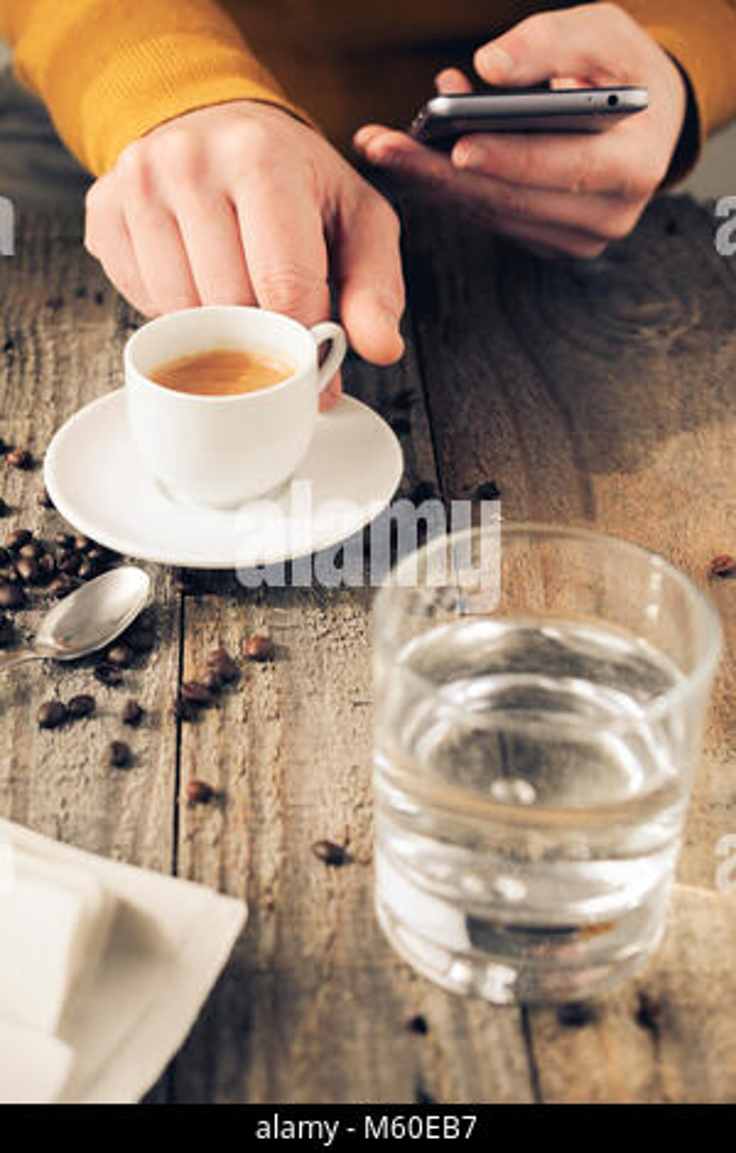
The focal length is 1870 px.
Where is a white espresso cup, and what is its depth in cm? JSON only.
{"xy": [226, 423], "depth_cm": 60.3}
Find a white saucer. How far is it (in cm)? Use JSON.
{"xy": [214, 536], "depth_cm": 61.4}
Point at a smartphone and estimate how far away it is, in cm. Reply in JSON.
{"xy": [526, 111], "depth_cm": 69.2}
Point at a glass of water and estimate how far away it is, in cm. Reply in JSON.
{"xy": [533, 754], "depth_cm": 47.6}
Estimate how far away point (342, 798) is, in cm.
54.2
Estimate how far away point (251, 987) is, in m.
0.491
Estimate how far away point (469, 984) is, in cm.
48.7
